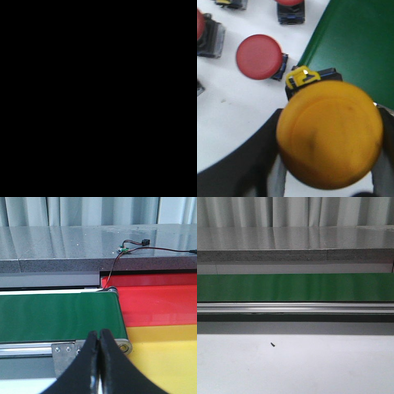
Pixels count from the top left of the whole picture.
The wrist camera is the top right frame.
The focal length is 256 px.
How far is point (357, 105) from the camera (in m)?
0.096
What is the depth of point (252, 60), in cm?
21.2
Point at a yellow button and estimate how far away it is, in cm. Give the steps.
Location: (328, 132)
Endpoints: (318, 188), (340, 80)
Size in the image = √((340 - 318)² + (188 - 80)²) = 110 px
Physical size ≈ 4.0 cm
Depth = focal length · physical size / size in the image = 256 · 4.0 / 110 = 9.3 cm
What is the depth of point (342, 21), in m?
0.229
